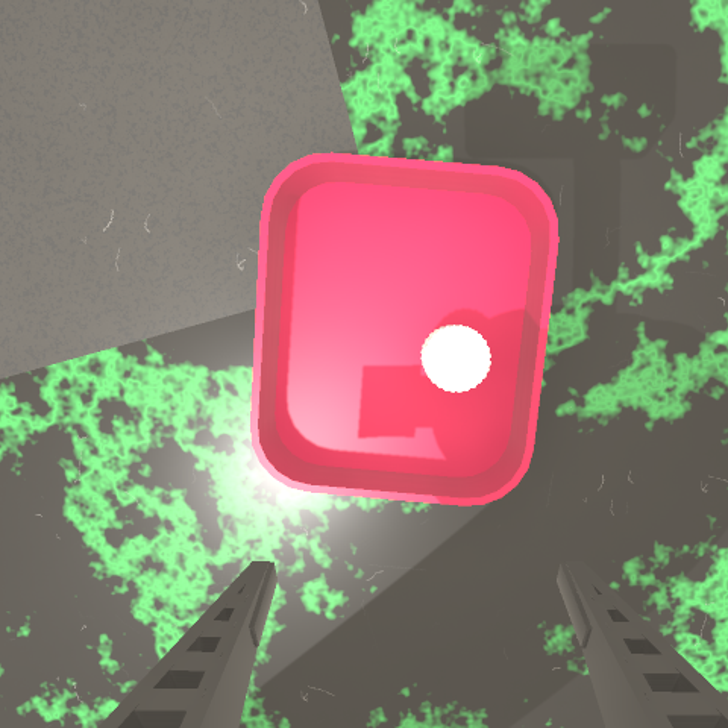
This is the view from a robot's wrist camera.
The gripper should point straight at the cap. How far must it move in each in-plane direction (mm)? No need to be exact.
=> 16 mm to the right / 20 mm up
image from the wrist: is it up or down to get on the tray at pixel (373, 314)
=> Up
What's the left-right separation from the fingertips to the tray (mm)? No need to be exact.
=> 14 mm to the left
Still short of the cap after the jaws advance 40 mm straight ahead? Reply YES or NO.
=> YES
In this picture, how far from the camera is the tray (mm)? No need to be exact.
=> 170 mm
